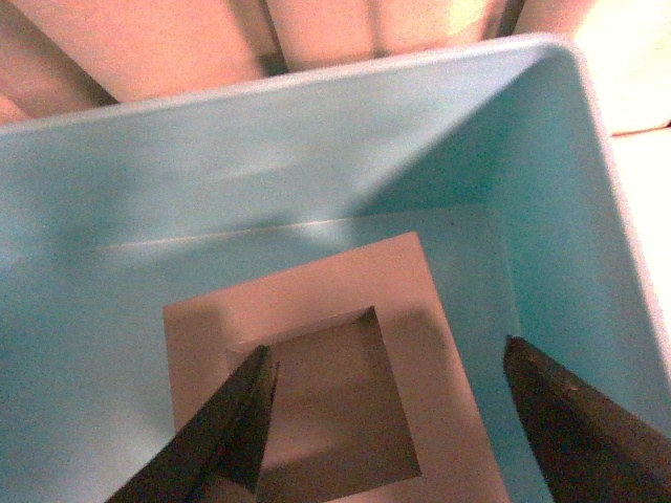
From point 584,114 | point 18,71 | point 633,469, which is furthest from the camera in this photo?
point 18,71

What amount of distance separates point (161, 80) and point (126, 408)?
17.5 centimetres

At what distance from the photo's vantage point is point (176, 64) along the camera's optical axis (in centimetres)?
15.0

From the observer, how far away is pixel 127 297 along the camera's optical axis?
0.818 feet

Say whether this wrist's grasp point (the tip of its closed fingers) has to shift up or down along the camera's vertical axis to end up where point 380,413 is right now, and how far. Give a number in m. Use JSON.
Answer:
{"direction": "down", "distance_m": 0.024}

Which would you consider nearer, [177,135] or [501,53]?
[501,53]

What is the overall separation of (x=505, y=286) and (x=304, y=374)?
11.9 cm

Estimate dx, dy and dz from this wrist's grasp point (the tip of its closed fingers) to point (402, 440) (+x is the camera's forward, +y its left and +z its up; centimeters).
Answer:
(2.0, -1.1, -3.1)

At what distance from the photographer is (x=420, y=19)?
134mm

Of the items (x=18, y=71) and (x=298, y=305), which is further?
(x=18, y=71)

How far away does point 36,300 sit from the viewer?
0.860 ft

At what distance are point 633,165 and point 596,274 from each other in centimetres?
14.1

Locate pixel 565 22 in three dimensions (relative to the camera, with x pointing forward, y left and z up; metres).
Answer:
(0.135, -0.075, 0.077)

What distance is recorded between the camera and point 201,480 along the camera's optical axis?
2.50 inches

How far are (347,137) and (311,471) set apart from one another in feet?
0.39

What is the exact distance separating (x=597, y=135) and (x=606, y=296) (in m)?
0.04

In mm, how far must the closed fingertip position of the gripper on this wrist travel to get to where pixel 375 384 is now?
32

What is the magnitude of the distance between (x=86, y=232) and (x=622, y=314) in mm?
259

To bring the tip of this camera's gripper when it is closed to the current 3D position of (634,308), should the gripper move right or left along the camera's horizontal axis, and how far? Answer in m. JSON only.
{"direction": "right", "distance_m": 0.066}

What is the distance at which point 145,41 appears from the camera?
0.456 ft

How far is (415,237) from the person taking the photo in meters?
0.14

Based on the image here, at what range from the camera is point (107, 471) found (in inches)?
8.65

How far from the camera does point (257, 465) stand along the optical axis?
0.09 meters

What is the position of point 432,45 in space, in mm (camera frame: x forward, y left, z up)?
(144, -34, 74)

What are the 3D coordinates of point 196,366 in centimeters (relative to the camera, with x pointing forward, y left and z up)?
(13.4, 4.5, -3.5)

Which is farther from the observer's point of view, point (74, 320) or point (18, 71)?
point (74, 320)

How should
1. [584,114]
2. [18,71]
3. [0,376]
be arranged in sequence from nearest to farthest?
1. [584,114]
2. [18,71]
3. [0,376]
